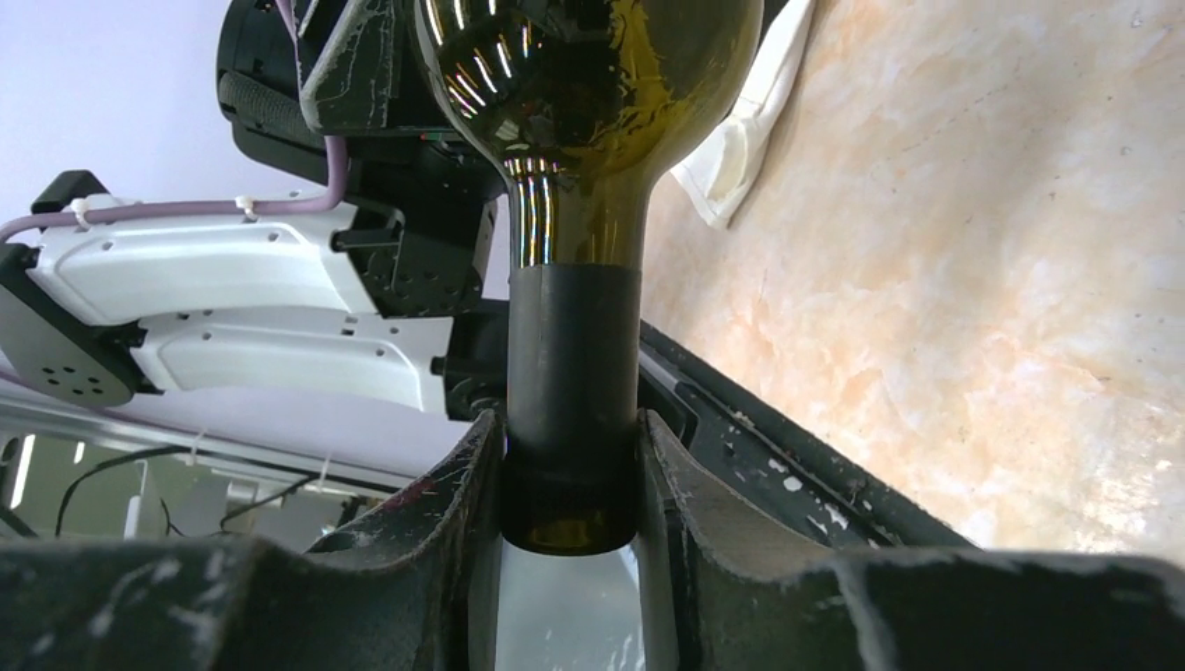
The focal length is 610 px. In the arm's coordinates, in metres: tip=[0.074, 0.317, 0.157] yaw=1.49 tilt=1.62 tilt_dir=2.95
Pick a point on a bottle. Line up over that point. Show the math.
Bottle: at (586, 87)
Going straight down, the gripper lands at: (1003, 540)
Offset right in the image ≈ 0.066 m (as if seen from straight overhead; perspective puts the point's pixel left of the landing spot)
Offset up in the image ≈ 0.029 m
Image right, in the arm's axes = (cos(yaw), sin(yaw)) = (cos(1.49), sin(1.49)) = (0.081, 0.997)
Image up, in the arm's axes = (-sin(yaw), cos(yaw)) = (-0.997, 0.081)
Move = offset right · image right + offset up · image up = 0.066 · (0.081, 0.997) + 0.029 · (-0.997, 0.081) = (-0.024, 0.068) m
Goal = tip + move = (0.074, 0.317) + (-0.024, 0.068) = (0.050, 0.385) m
Distance to move = √((-0.024)² + 0.068²) = 0.072 m
Lined up before the move (within 0.02 m)? 0.072 ≥ 0.02, so no
